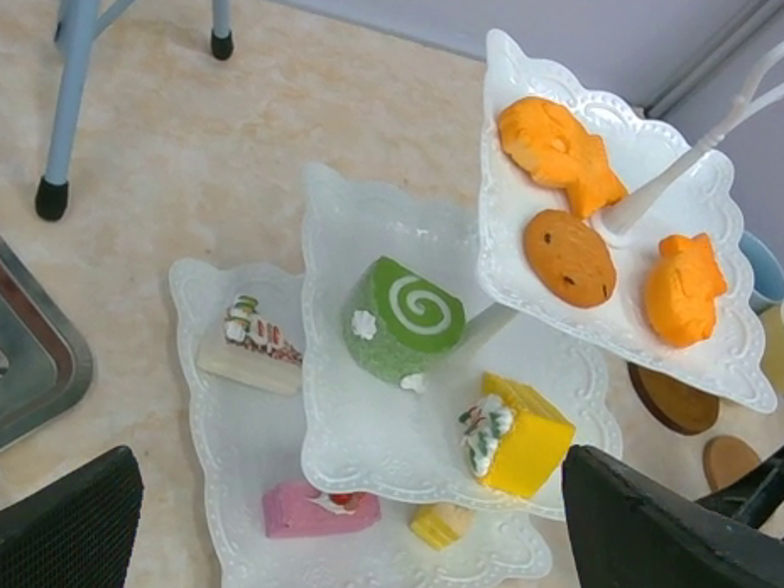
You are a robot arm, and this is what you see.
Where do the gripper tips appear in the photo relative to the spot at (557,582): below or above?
above
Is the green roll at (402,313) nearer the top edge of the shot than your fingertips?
yes
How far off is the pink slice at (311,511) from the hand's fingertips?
29.3 centimeters
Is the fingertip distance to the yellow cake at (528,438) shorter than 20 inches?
yes
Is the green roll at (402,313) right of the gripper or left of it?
right
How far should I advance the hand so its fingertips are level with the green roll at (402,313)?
17.3 centimeters
